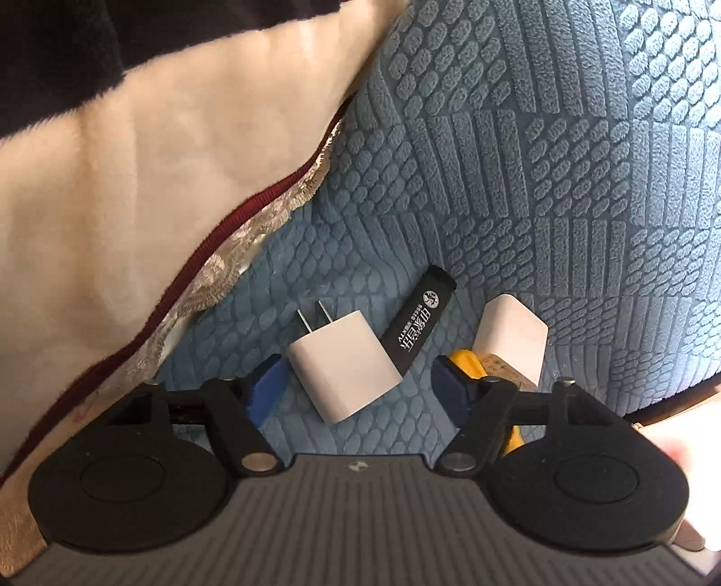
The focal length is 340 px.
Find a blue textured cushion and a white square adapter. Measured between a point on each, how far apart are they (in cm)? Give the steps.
Blue textured cushion: at (534, 149), depth ≈ 14.2 cm
White square adapter: at (344, 369), depth ≈ 15.0 cm
Offset in the image plane ≈ 14.1 cm
Depth offset = 15.0 − 14.2 = 0.8 cm
Straight-line distance = √(offset in the image plane² + depth offset²) = √(14.1² + 0.8²) = 14.1 cm
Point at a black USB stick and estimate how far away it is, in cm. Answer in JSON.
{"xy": [409, 330], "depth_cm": 19.3}
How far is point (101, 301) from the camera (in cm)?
6.4
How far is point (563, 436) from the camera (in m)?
0.061
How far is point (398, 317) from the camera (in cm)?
19.8
